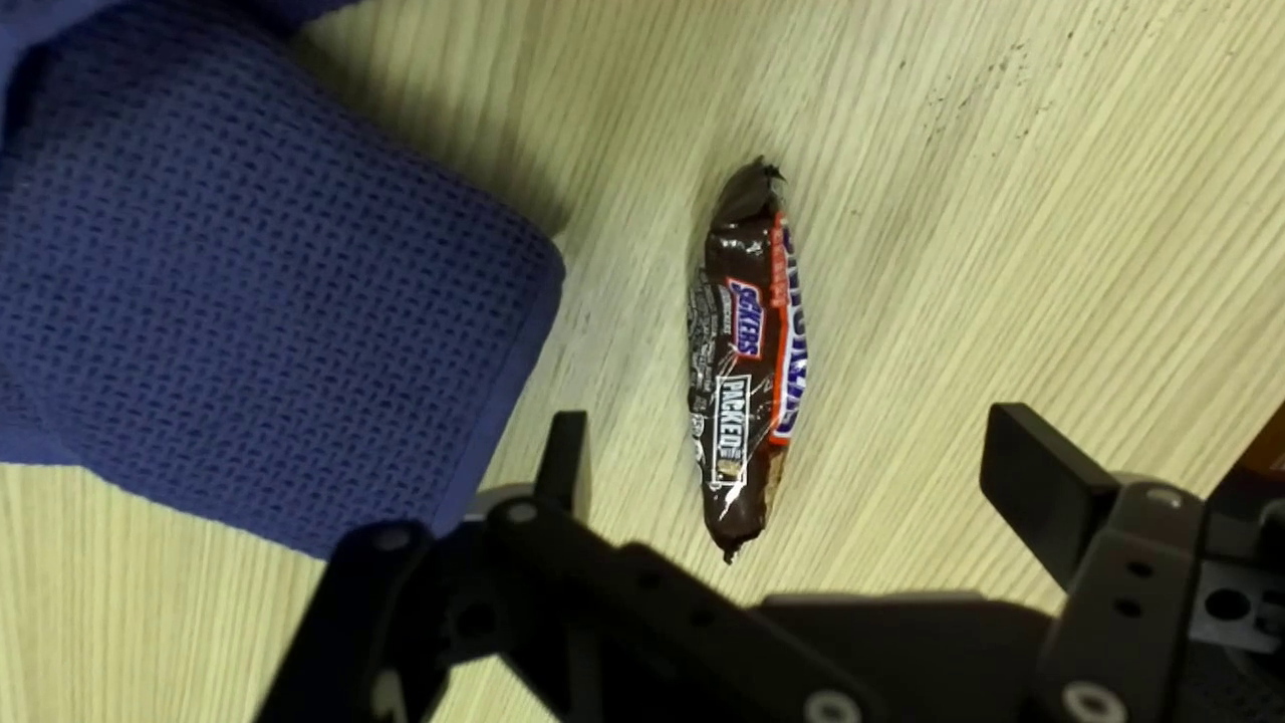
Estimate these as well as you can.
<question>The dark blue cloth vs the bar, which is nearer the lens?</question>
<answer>dark blue cloth</answer>
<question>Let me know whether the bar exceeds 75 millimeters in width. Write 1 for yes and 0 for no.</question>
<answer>0</answer>
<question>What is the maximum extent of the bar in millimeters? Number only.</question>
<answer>118</answer>
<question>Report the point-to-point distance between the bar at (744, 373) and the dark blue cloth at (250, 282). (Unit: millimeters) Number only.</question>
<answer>132</answer>
